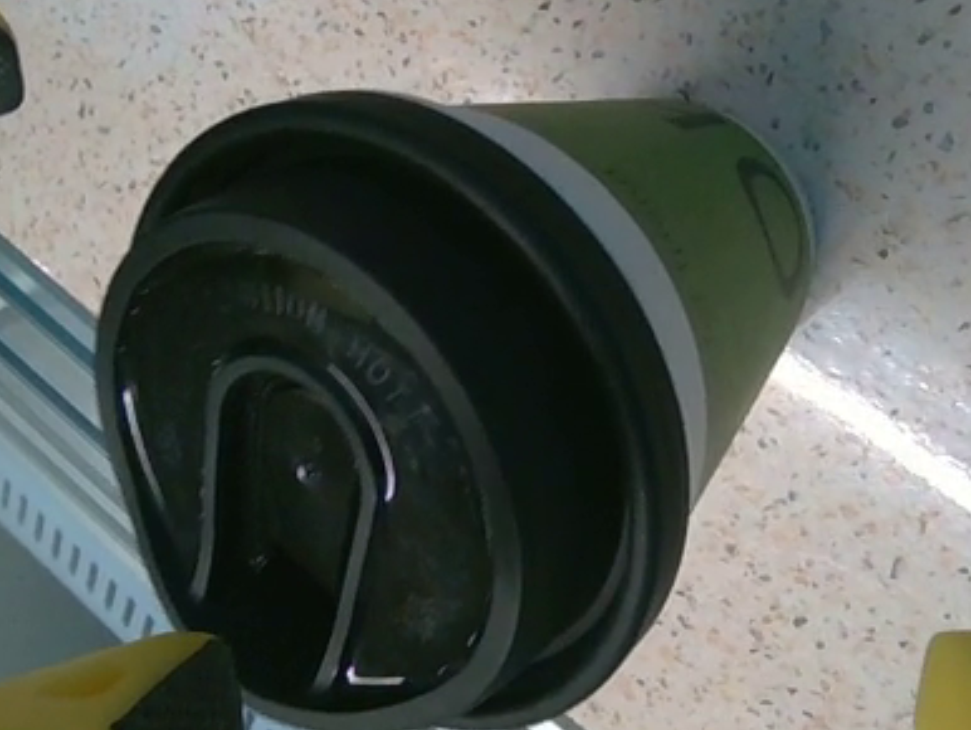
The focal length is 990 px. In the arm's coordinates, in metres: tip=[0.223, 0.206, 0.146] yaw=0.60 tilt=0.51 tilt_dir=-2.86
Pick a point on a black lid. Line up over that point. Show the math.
Black lid: at (340, 469)
Where the gripper would land: (677, 549)
Gap right in the picture ≈ -0.042 m
Gap up in the picture ≈ 0.007 m
Picture right, in the arm's axes = (cos(yaw), sin(yaw)) = (cos(0.60), sin(0.60)) = (0.825, 0.565)
Picture up, in the arm's axes = (-sin(yaw), cos(yaw)) = (-0.565, 0.825)
Move = gap right × picture right + gap up × picture up = -0.042 × (0.825, 0.565) + 0.007 × (-0.565, 0.825) = (-0.039, -0.018) m
Goal = tip + move = (0.223, 0.206) + (-0.039, -0.018) = (0.184, 0.188) m
Distance to move = √((-0.039)² + (-0.018)²) = 0.043 m
Lined up before moving (within 0.02 m)? 0.043 ≥ 0.02, so no
